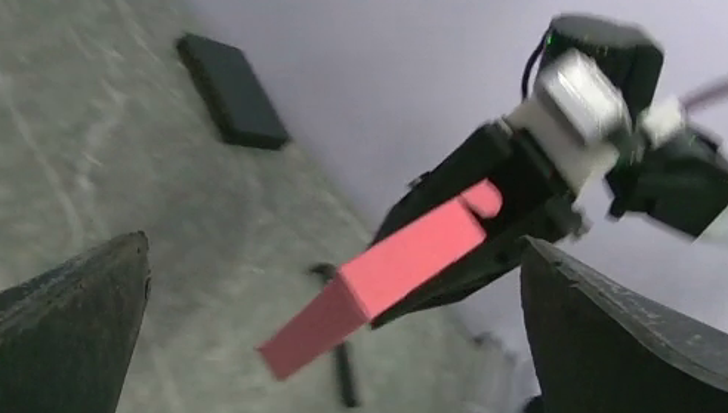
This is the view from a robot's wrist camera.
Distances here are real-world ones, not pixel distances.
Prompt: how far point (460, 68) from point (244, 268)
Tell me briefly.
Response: Somewhere around 0.400 m.

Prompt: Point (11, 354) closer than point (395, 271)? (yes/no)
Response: Yes.

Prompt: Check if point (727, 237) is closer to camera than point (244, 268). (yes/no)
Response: Yes.

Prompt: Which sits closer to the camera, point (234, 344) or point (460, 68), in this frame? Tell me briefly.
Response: Closer: point (234, 344)

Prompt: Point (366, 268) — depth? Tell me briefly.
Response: Roughly 0.280 m from the viewpoint.

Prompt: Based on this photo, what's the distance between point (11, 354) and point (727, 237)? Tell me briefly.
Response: About 0.461 m, straight-line.

